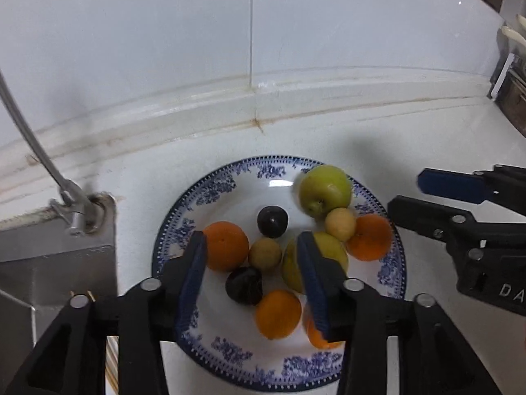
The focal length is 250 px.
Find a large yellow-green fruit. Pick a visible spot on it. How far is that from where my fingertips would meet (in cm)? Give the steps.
Where the fingertips would meet: pixel (251, 239), depth: about 13.1 cm
Large yellow-green fruit: pixel (326, 188), depth: about 19.9 cm
Forward = object depth - fingertip depth = 19.9 - 13.1 = 6.8 cm
Right of the fingertips: about 6.1 cm
Down from the fingertips: about -2.2 cm
Distance = sqrt(forward^2 + right^2 + down^2) = sqrt(6.8^2 + 6.1^2 + (-2.2)^2) = 9.4 cm
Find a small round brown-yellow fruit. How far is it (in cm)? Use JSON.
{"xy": [339, 221], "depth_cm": 18.4}
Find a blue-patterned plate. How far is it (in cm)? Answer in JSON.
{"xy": [224, 342], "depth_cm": 15.3}
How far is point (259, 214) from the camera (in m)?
0.208
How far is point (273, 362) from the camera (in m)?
0.143
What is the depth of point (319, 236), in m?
0.174
